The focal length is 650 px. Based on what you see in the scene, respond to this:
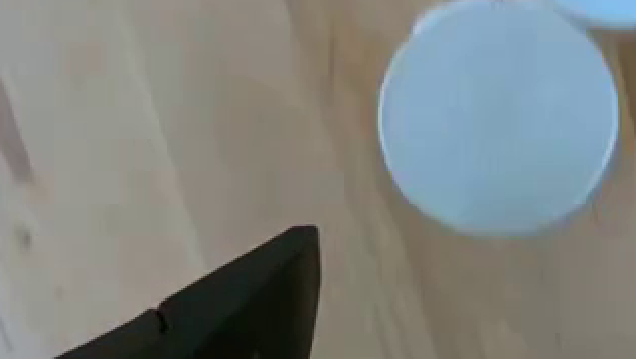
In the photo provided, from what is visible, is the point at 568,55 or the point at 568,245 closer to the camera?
the point at 568,55

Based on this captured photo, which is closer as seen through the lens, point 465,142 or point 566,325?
point 465,142

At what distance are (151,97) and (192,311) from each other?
0.136m

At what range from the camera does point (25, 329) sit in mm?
232

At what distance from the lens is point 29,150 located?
8.59 inches

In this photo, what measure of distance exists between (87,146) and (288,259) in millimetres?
137

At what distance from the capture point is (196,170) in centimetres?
20.6

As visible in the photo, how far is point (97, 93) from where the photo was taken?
0.209 meters

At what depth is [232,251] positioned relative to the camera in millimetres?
209

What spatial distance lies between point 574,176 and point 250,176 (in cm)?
11.0

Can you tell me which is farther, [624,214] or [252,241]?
[252,241]

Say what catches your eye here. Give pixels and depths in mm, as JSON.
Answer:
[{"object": "white cap", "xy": [498, 113], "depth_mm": 117}]

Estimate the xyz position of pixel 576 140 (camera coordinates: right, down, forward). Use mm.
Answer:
(47, -7, 113)

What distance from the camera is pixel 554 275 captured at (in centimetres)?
18.5

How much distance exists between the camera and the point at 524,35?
0.113 meters

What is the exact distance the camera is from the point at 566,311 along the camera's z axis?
0.187 m

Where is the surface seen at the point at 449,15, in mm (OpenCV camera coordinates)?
(24, -30, 116)

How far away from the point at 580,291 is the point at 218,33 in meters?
0.130
